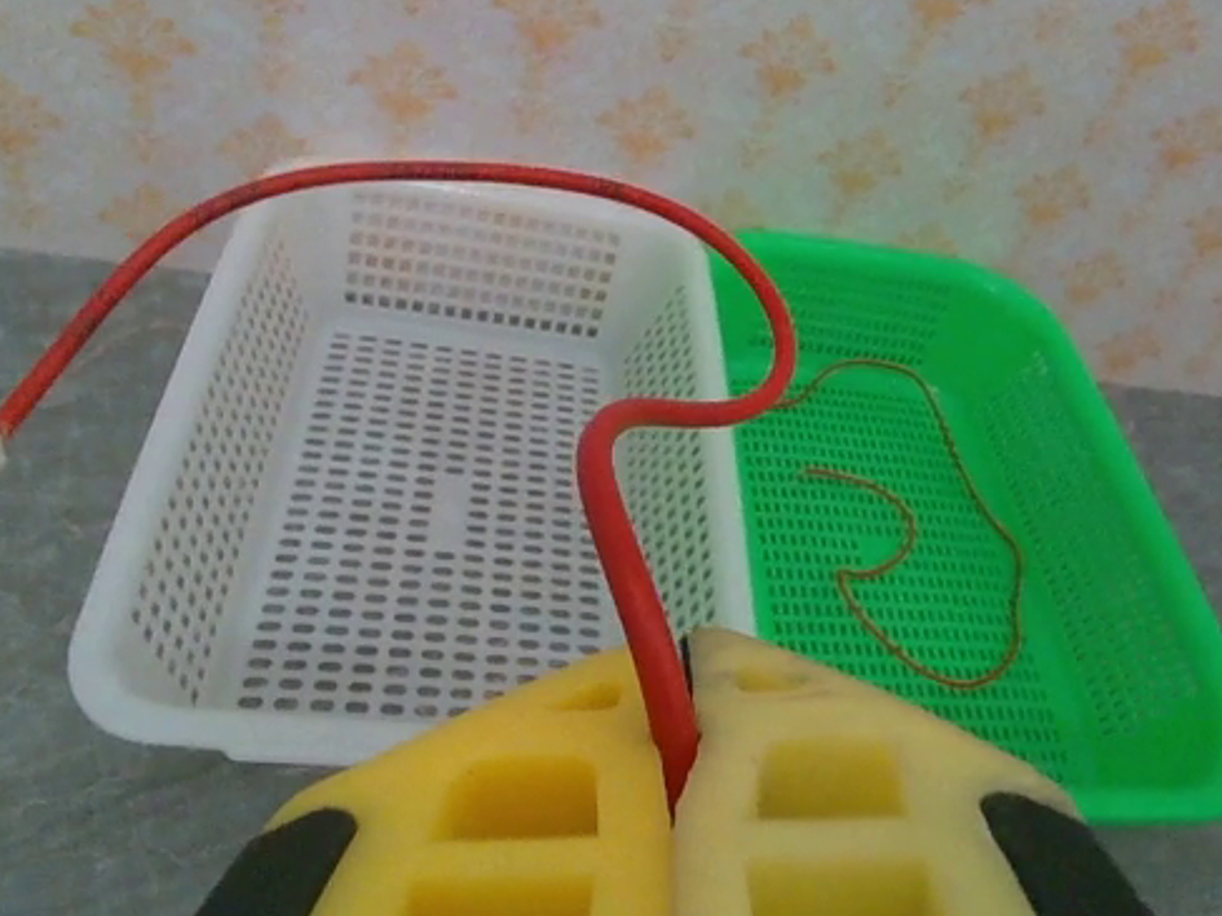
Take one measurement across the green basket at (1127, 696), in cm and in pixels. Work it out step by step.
Actual size ≈ 37.3 cm
Edges: (789, 236), (1084, 815)
Size in pixels = √((1084 − 789)² + (815 − 236)²) = 650 px
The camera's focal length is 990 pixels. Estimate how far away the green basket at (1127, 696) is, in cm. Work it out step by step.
Distance = focal length × actual size / size in pixels = 990 × 37.3 / 650 = 56.8 cm
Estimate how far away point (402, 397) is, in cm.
59.6
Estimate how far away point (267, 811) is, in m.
0.426
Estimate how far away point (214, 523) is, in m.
0.458
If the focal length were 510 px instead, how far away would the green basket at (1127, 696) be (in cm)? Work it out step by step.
Distance = focal length × actual size / size in pixels = 510 × 37.3 / 650 = 29.3 cm
